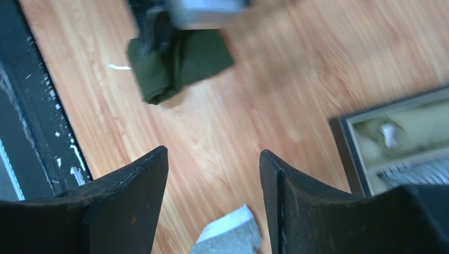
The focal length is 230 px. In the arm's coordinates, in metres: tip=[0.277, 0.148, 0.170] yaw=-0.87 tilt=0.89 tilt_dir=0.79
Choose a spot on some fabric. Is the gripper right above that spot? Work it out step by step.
Fabric: pixel (195, 57)
Spot straight below the gripper: (232, 140)
Offset right in the image ≈ -0.049 m
Offset up in the image ≈ 0.113 m
Image right, in the arm's axes = (cos(yaw), sin(yaw)) = (cos(-0.87), sin(-0.87)) = (0.645, -0.764)
Image up, in the arm's axes = (-sin(yaw), cos(yaw)) = (0.764, 0.645)
Move = offset right * image right + offset up * image up = -0.049 * (0.645, -0.764) + 0.113 * (0.764, 0.645) = (0.055, 0.110) m
Goal = tip + move = (0.277, 0.148) + (0.055, 0.110) = (0.332, 0.258) m
Distance to move = sqrt(0.055^2 + 0.110^2) = 0.123 m
Lined up (within 0.02 m)? 0.123 >= 0.02, so no
